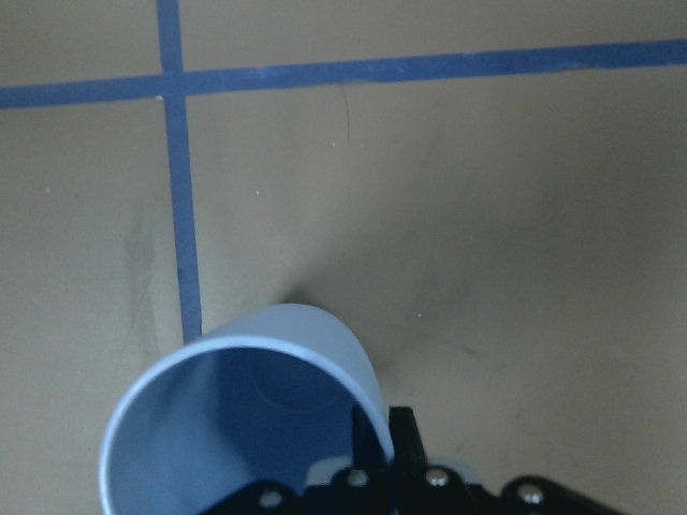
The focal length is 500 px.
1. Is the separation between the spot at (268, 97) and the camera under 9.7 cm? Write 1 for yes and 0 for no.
0
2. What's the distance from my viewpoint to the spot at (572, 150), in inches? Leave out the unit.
8.2
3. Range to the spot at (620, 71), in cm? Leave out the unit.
20.1
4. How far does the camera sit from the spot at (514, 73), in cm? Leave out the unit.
20.6
